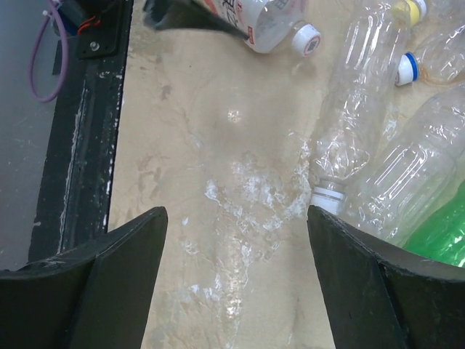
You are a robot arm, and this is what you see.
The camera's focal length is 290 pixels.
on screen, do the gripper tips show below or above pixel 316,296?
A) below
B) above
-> B
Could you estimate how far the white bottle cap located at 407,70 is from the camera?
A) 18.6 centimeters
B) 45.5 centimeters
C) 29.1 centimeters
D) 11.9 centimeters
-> C
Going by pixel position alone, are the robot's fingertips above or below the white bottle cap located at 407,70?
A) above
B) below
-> B
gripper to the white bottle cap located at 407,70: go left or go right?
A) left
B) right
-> B
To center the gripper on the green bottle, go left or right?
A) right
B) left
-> A
